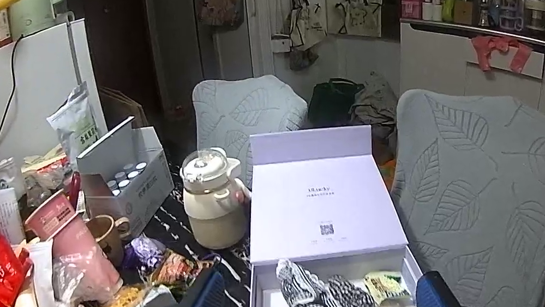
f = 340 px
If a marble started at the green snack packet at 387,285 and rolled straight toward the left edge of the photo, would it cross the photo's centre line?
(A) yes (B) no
A
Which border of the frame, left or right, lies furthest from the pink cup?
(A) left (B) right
B
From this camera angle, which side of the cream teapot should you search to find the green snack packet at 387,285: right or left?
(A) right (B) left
A
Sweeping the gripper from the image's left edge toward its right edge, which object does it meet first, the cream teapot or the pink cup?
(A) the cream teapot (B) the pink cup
B
